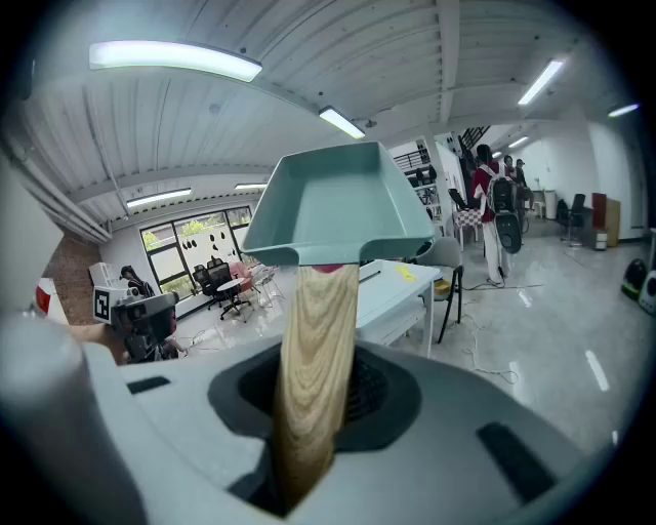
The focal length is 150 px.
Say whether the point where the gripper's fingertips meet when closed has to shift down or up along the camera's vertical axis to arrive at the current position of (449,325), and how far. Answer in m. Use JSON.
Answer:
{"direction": "down", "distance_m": 0.578}

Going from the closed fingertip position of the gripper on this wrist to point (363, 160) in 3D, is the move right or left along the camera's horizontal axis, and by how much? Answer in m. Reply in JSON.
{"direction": "right", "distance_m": 0.054}

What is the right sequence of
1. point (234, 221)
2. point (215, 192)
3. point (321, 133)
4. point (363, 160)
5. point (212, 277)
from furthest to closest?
point (234, 221) → point (215, 192) → point (212, 277) → point (321, 133) → point (363, 160)

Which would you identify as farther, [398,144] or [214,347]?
[398,144]

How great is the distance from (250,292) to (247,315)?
1.19 metres

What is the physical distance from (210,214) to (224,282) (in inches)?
105.81

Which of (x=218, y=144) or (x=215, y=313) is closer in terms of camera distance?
(x=218, y=144)

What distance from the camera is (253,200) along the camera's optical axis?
5061 millimetres

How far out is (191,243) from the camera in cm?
374.5

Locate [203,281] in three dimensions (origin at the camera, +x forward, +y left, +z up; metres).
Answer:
(3.093, 2.791, -0.452)

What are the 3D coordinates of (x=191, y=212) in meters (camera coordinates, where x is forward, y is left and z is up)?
(3.570, 3.800, 1.430)

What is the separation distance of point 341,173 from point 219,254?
5.40 meters

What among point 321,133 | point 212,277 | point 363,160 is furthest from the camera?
point 212,277

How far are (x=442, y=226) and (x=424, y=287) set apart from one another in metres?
3.33

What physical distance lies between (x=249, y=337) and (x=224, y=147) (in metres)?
3.11

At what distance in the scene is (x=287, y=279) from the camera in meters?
4.19

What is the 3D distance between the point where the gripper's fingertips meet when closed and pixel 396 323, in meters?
0.80

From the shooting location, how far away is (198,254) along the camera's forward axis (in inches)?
154.10

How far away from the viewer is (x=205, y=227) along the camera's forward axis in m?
4.08

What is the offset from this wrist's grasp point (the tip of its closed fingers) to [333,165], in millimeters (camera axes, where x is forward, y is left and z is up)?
(54, -19, 164)

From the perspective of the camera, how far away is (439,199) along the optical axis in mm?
2997

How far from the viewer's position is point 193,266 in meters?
3.78

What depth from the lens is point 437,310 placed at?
1.49 m

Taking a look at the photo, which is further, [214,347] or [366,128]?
[366,128]

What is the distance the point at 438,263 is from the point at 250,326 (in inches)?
107.14

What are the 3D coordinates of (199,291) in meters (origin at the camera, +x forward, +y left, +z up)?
(3.733, 3.550, -0.852)

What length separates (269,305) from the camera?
2.91 metres
